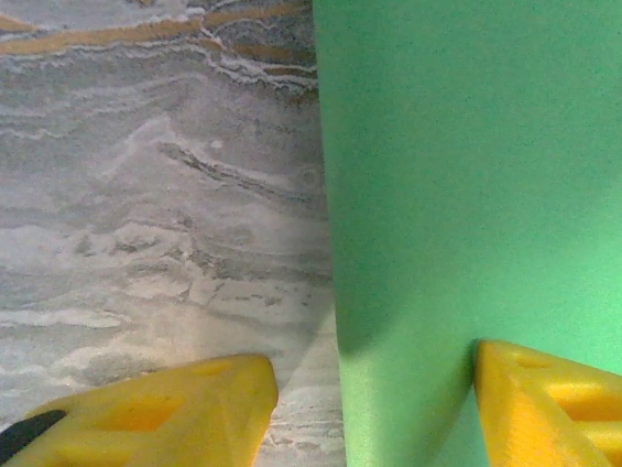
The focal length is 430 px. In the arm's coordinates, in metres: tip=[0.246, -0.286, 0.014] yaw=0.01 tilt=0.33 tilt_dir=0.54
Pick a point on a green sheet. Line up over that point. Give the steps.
Green sheet: pixel (512, 102)
Where the gripper would land: (363, 365)
Error right in the image ≈ 0.032 m
Error up in the image ≈ 0.055 m
Image right, in the arm's axes = (cos(yaw), sin(yaw)) = (cos(0.01), sin(0.01)) = (1.000, 0.010)
Image up, in the arm's axes = (-sin(yaw), cos(yaw)) = (-0.010, 1.000)
Move = error right * image right + error up * image up = 0.032 * (1.000, 0.010) + 0.055 * (-0.010, 1.000) = (0.031, 0.055) m
Target = tip + move = (0.246, -0.286) + (0.031, 0.055) = (0.277, -0.231) m
Length of the move = sqrt(0.031^2 + 0.055^2) = 0.063 m
Already lined up (within 0.02 m)? 0.063 >= 0.02, so no
